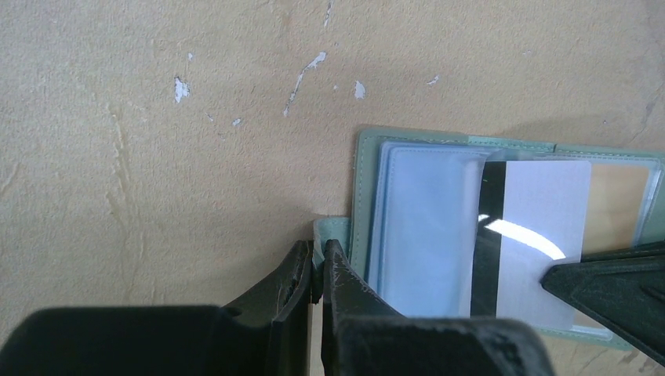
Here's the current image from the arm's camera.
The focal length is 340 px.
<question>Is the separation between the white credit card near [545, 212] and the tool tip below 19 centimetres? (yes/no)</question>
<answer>yes</answer>
